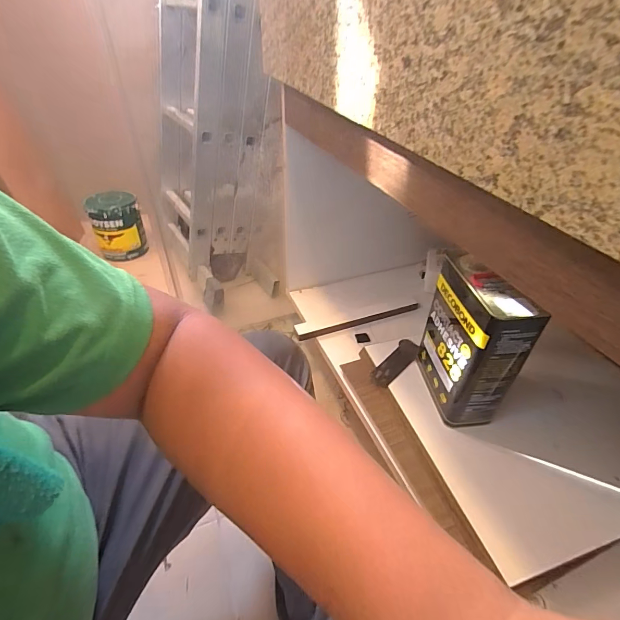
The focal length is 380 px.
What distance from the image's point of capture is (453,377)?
0.600 metres

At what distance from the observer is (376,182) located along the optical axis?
1.593 ft

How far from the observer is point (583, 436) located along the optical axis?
2.103ft

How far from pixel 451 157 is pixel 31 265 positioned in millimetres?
303

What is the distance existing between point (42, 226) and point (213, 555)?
0.648m

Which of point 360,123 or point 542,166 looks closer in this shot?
point 542,166

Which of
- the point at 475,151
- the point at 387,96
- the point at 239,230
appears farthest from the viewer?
the point at 239,230

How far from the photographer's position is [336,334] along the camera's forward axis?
88.1 centimetres

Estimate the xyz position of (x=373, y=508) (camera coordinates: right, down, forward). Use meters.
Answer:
(0.029, 0.089, 0.169)

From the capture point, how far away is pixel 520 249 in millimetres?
310

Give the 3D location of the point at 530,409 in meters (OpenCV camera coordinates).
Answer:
(0.390, 0.176, 0.671)

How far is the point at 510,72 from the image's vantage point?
0.814 feet

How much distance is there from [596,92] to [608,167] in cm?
4.1

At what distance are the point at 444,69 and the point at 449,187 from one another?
105 millimetres

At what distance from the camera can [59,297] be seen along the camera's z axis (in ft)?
0.636

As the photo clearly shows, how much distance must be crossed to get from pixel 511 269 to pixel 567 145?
4.66 inches

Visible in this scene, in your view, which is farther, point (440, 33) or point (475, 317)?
point (475, 317)

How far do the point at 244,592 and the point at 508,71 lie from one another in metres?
0.745

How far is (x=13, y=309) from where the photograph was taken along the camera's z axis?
174 millimetres

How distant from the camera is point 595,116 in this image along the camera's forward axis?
207 mm

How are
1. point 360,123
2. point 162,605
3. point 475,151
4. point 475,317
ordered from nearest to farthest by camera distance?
point 475,151, point 360,123, point 475,317, point 162,605

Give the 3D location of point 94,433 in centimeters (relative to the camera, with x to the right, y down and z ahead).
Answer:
(-23.1, 13.2, 40.5)

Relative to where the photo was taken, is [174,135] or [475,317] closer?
[475,317]
